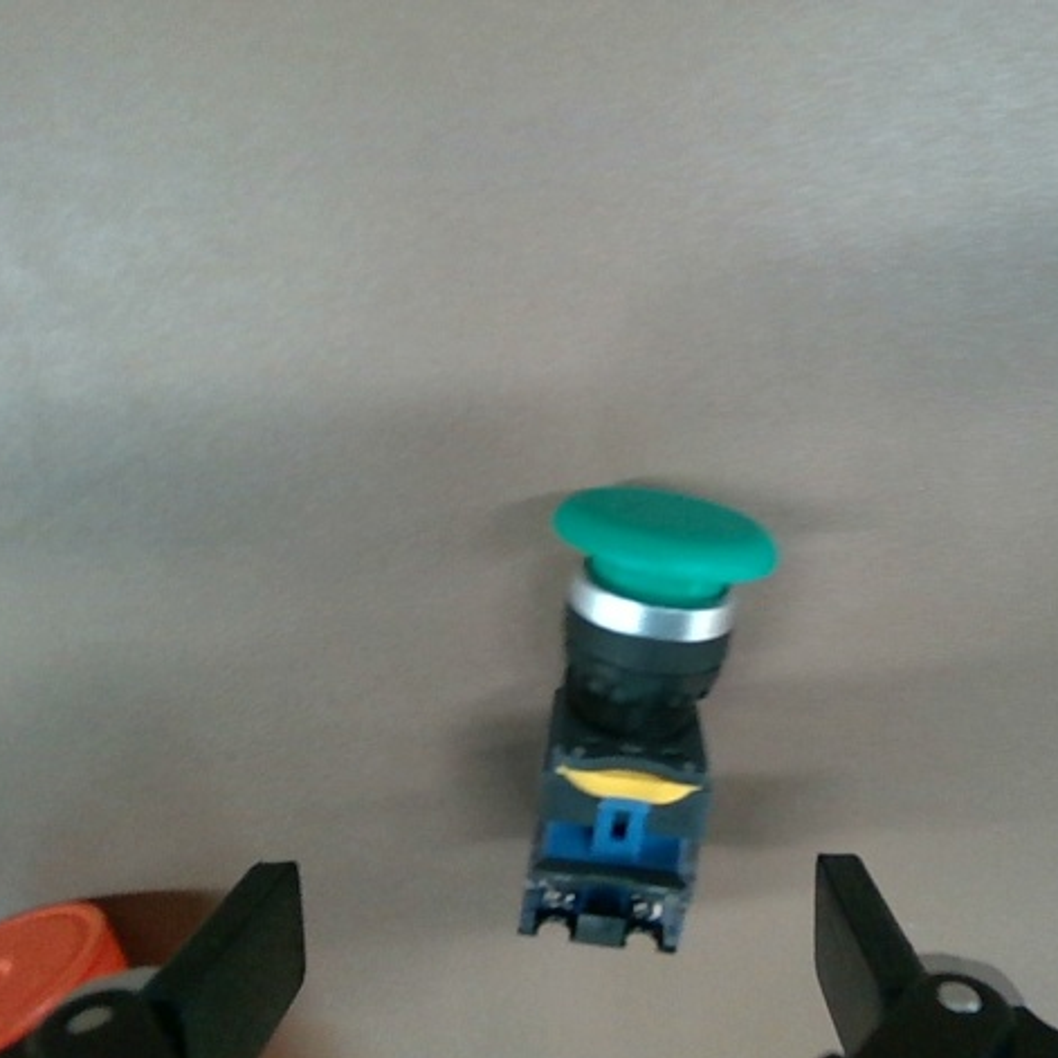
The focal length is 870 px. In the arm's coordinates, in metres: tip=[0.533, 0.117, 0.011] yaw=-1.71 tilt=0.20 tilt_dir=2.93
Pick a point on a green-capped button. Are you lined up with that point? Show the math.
Green-capped button: at (645, 677)
Going straight down, the gripper lands at: (563, 878)
Offset right in the image ≈ 0.016 m
Offset up in the image ≈ 0.045 m
Image right, in the arm's axes = (cos(yaw), sin(yaw)) = (cos(-1.71), sin(-1.71)) = (-0.139, -0.990)
Image up, in the arm's axes = (-sin(yaw), cos(yaw)) = (0.990, -0.139)
Move = offset right · image right + offset up · image up = 0.016 · (-0.139, -0.990) + 0.045 · (0.990, -0.139) = (0.042, -0.022) m
Goal = tip + move = (0.533, 0.117) + (0.042, -0.022) = (0.575, 0.095) m
Distance to move = √(0.042² + (-0.022)²) = 0.047 m
Lined up (within 0.02 m)? 0.047 ≥ 0.02, so no
